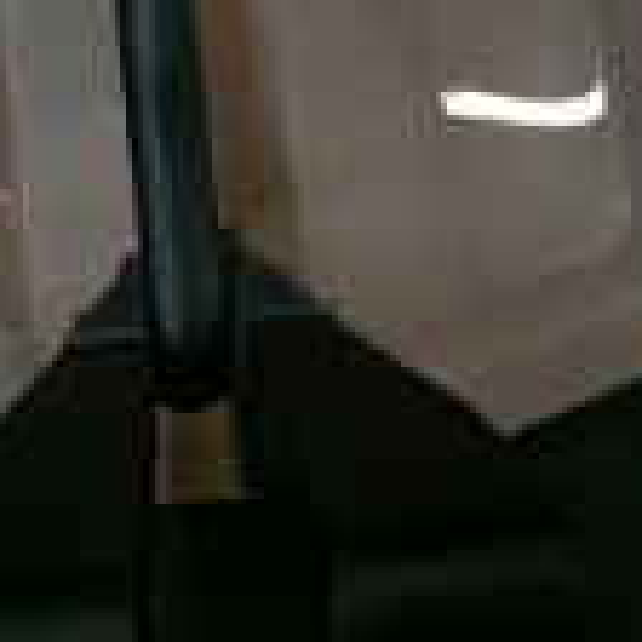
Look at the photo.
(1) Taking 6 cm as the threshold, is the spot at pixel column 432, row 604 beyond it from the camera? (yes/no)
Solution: Yes
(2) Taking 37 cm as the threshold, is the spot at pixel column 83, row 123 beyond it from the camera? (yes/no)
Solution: No
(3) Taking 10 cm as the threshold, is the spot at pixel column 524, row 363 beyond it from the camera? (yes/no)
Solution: Yes
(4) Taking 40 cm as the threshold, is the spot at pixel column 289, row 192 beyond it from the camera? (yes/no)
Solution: No
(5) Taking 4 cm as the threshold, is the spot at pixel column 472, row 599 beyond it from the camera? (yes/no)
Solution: Yes
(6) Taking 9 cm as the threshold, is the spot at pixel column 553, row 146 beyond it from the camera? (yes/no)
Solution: Yes
